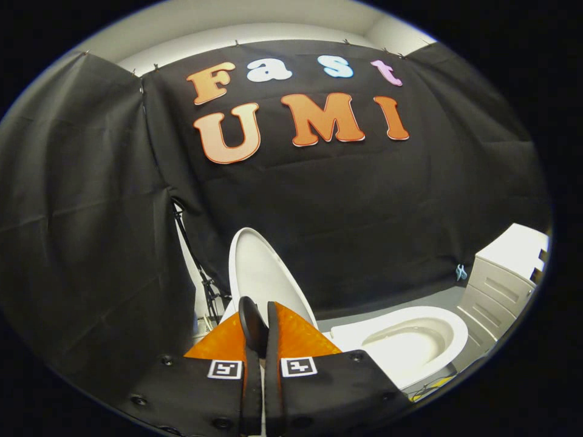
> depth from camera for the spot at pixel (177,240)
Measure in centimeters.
93.6 centimeters.
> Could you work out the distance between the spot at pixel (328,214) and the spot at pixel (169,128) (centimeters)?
98.8 centimeters.
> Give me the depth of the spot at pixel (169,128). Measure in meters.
0.817 meters.
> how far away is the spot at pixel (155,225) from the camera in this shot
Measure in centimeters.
77.7 centimeters.
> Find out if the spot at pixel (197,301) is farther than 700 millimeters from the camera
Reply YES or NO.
YES.
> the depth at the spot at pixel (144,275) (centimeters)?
63.1 centimeters.
